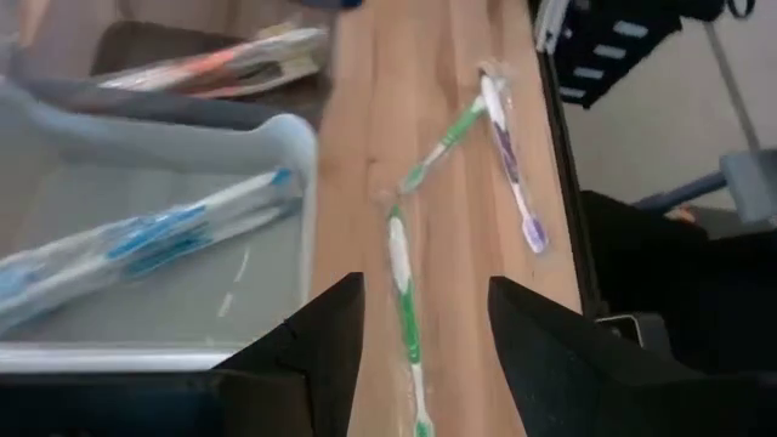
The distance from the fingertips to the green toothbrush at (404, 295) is 19.0 cm.
